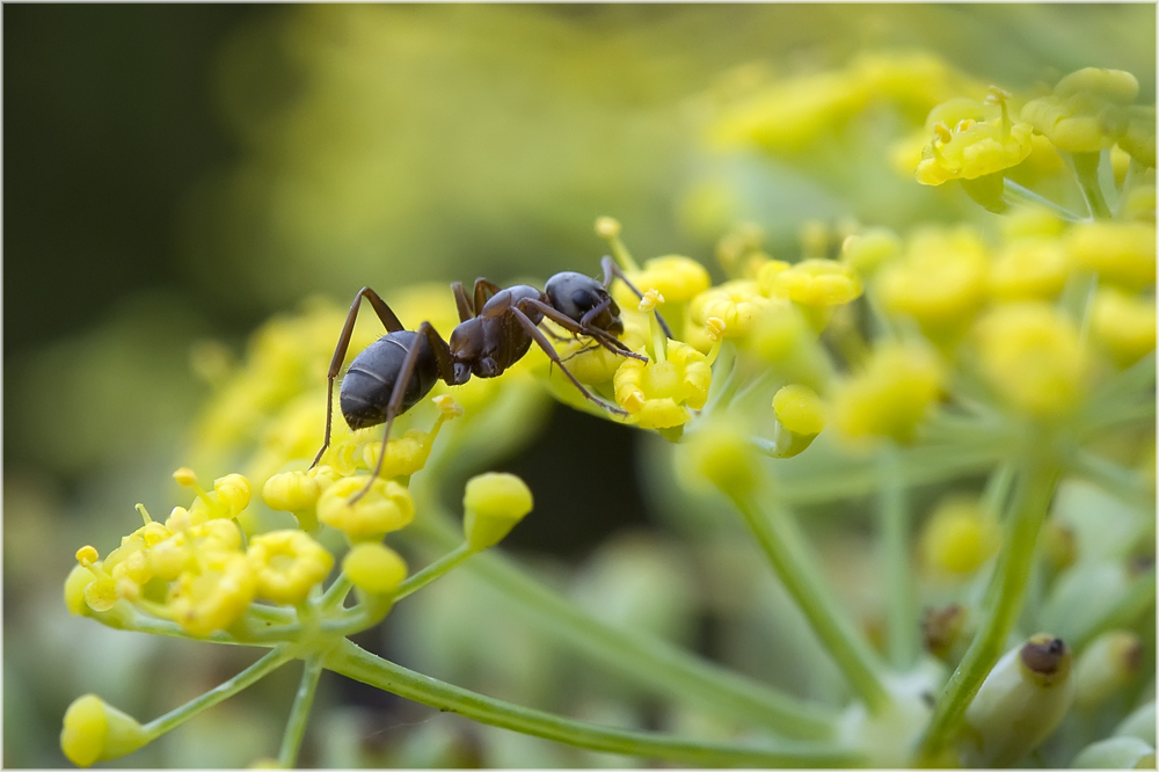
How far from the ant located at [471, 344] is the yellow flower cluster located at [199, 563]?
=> 1.4 cm
